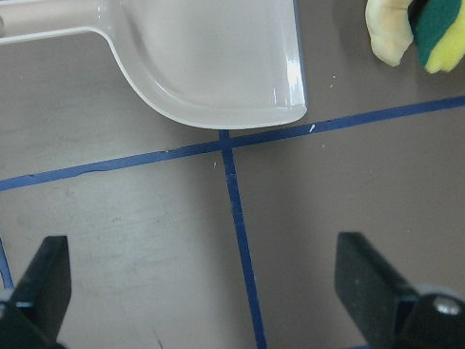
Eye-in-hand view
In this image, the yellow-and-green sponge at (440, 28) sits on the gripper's right.
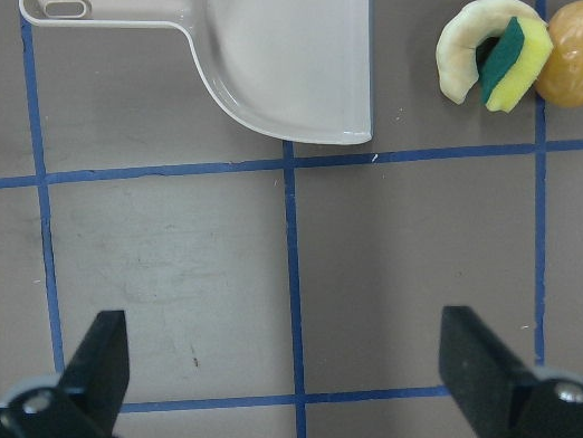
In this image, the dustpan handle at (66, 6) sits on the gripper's left.
